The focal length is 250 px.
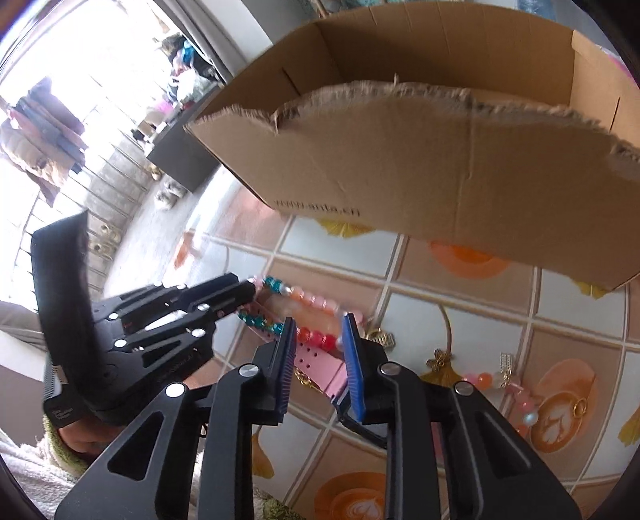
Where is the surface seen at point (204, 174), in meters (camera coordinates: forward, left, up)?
(1.290, 0.671, 0.540)

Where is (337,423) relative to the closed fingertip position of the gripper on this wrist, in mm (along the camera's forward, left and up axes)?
(2, -12, -63)

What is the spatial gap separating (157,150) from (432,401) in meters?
1.457

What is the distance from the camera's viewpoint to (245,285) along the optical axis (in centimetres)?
18.5

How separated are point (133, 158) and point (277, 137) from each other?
2.494m

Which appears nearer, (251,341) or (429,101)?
(429,101)

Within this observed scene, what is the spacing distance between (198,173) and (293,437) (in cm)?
146.9

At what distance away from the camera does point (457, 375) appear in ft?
0.376

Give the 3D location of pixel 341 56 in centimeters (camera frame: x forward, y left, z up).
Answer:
(19.7, -2.7, 22.8)

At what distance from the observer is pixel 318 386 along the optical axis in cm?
14.3

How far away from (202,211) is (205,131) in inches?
7.06

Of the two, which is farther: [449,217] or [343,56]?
[343,56]

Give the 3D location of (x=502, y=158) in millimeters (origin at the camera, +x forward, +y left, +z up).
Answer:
(65, -68, 39)

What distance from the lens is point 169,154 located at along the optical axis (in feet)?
3.521

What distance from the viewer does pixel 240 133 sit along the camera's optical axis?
11.8 centimetres

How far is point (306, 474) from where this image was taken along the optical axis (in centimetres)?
12.2

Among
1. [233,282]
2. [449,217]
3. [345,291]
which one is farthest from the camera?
[233,282]

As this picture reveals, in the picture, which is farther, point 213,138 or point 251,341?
point 251,341

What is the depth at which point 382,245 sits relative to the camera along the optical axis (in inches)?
6.59

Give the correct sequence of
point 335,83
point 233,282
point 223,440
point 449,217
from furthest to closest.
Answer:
point 335,83 → point 233,282 → point 449,217 → point 223,440

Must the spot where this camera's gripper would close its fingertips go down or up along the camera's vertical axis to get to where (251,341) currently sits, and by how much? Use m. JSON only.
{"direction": "down", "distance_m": 0.024}

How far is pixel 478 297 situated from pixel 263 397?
130 millimetres

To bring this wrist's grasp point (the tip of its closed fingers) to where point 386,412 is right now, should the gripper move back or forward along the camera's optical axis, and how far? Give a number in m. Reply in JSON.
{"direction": "back", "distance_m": 0.065}

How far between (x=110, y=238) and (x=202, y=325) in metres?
2.408

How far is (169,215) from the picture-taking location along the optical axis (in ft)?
4.519

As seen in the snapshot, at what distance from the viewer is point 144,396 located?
0.285ft

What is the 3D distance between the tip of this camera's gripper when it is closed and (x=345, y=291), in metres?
0.046
